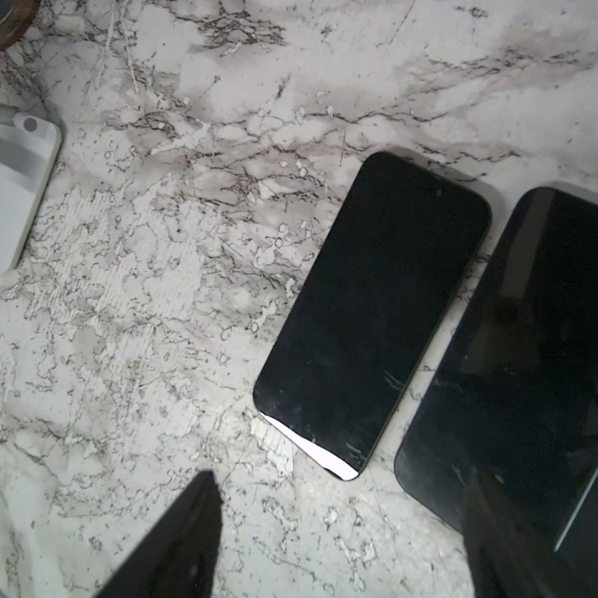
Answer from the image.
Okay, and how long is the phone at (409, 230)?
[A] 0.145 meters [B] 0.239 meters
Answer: A
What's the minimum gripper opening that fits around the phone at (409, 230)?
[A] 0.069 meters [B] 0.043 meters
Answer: A
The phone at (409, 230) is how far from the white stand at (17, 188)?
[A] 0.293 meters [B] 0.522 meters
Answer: A
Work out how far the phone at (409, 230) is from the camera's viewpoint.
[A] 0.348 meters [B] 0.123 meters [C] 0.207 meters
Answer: C
